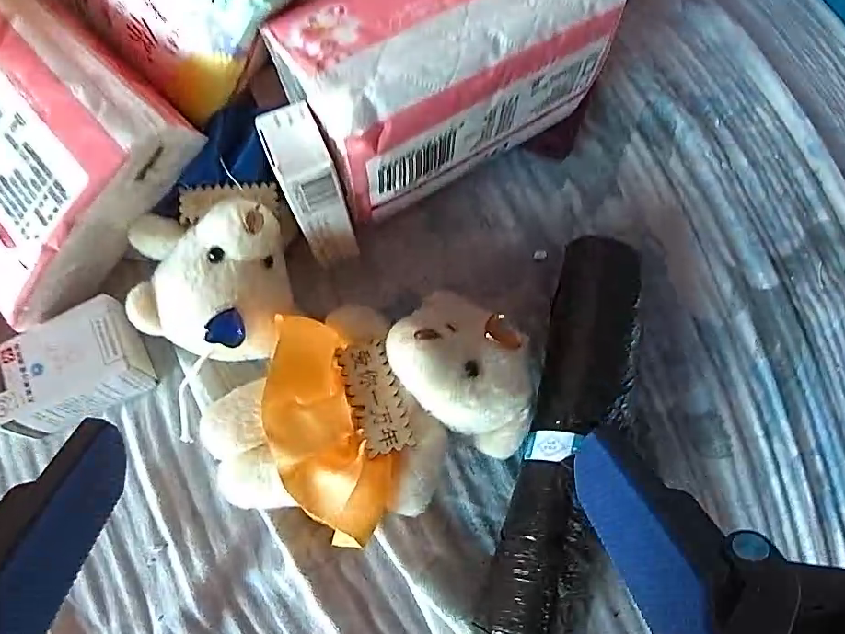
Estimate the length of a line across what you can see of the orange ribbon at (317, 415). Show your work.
True span ≈ 6.9 cm
Edges: (278, 328), (370, 534)
Span in pixels = √((370 − 278)² + (534 − 328)²) = 226 px
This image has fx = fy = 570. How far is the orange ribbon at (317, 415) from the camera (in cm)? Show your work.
Depth = focal length × true span / span in pixels = 570 × 6.9 / 226 = 17.4 cm
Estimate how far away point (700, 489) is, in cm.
18.1
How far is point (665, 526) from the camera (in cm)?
7.3
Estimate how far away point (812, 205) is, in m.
0.235
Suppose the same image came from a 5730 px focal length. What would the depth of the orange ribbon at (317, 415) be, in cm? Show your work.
Depth = focal length × true span / span in pixels = 5730 × 6.9 / 226 = 174.9 cm
